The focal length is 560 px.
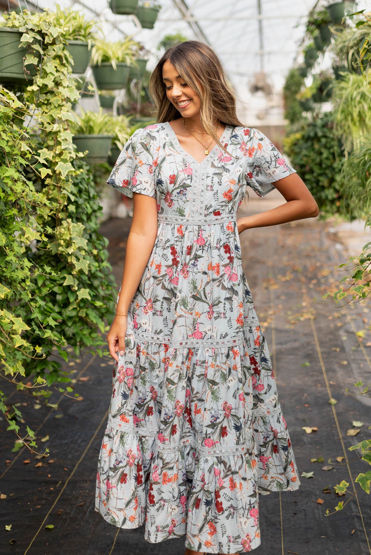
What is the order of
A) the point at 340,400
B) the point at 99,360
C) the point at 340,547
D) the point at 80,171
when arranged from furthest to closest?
the point at 99,360
the point at 340,400
the point at 80,171
the point at 340,547

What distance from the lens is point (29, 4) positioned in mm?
4473

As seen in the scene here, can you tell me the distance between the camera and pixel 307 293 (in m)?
4.96

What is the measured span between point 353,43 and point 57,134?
216cm

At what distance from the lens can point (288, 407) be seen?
2.94 metres

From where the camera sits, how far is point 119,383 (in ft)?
5.40

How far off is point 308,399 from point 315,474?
28.1 inches

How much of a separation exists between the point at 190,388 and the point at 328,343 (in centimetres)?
239

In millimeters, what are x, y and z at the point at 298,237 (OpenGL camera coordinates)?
(1479, 518, -7379)

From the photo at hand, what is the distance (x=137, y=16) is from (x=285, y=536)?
15.2ft

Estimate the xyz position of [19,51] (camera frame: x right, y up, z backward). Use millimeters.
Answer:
(-637, 872, -2172)

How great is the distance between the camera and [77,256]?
2.44 metres

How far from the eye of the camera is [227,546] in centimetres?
157

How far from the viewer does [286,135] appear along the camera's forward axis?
1232 centimetres

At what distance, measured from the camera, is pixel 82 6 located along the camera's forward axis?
6.03m

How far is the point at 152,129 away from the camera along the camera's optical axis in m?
1.63

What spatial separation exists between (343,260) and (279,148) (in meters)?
11.1

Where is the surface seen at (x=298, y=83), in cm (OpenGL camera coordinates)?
(275, 473, -1377)

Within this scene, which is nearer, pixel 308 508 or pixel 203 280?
pixel 203 280

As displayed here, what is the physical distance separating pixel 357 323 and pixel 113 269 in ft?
9.25

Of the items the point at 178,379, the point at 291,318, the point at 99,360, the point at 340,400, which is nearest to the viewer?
the point at 178,379

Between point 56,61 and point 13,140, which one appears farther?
point 56,61

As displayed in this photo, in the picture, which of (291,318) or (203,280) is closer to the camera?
(203,280)
